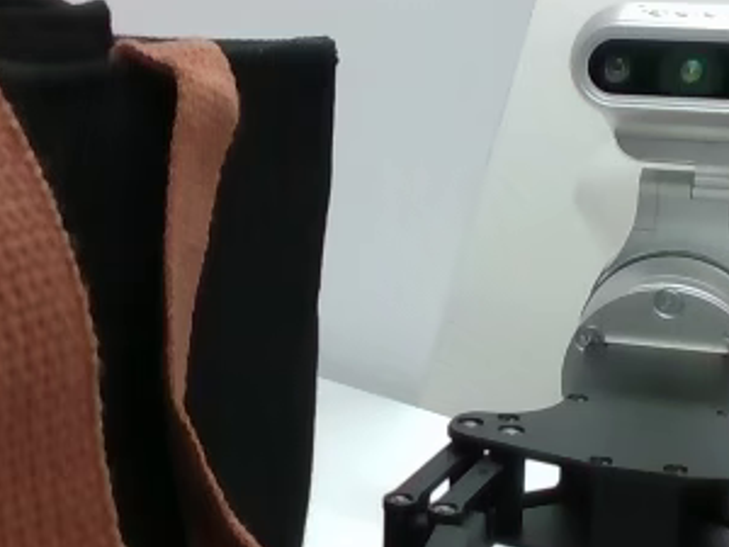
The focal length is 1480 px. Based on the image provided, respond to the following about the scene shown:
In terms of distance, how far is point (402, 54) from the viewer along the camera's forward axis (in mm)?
825

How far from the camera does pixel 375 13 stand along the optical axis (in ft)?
2.698

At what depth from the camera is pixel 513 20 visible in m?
0.817

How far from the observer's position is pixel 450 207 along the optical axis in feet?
2.762

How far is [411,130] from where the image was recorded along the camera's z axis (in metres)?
0.833

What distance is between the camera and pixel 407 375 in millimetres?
865

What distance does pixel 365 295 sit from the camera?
2.802ft

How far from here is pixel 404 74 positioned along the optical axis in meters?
0.827

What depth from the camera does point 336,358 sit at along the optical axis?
86.4 centimetres
